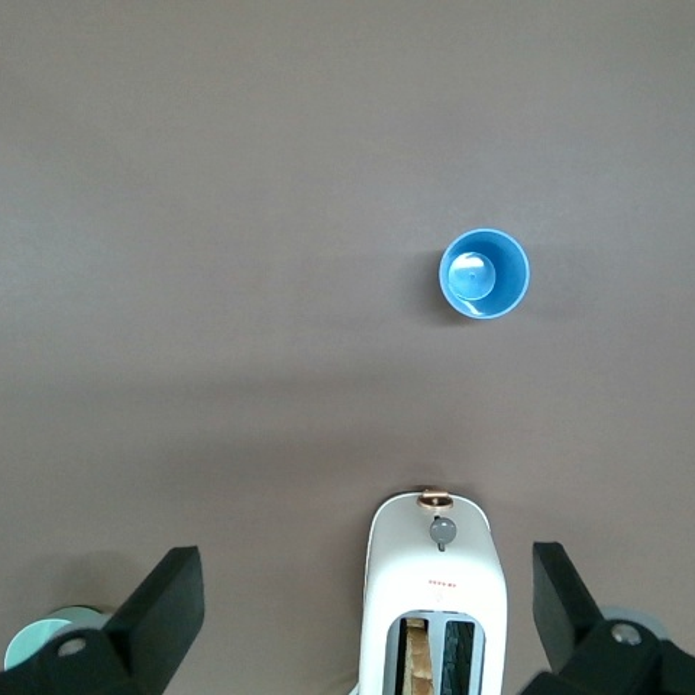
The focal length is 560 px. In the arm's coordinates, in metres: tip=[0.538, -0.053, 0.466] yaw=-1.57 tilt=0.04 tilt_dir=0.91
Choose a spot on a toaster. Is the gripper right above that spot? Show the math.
Toaster: pixel (430, 594)
Spot straight below the gripper: (404, 364)
Error right in the image ≈ 0.025 m
Error up in the image ≈ -0.185 m
Image right, in the arm's axes = (cos(yaw), sin(yaw)) = (cos(-1.57), sin(-1.57)) = (0.001, -1.000)
Image up, in the arm's axes = (-sin(yaw), cos(yaw)) = (1.000, 0.001)
Move = error right × image right + error up × image up = 0.025 × (0.001, -1.000) + (-0.185) × (1.000, 0.001) = (-0.185, -0.025) m
Goal = tip + move = (0.538, -0.053) + (-0.185, -0.025) = (0.353, -0.078) m
Distance to move = √((-0.185)² + (-0.025)²) = 0.187 m
Lined up (within 0.02 m)? 0.187 ≥ 0.02, so no
